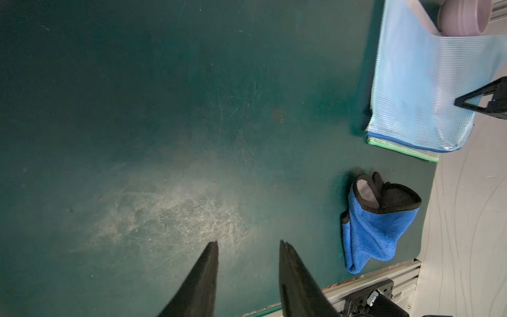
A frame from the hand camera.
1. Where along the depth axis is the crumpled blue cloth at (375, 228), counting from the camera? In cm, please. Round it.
29 cm
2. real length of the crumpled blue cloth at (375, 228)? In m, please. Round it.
0.18 m
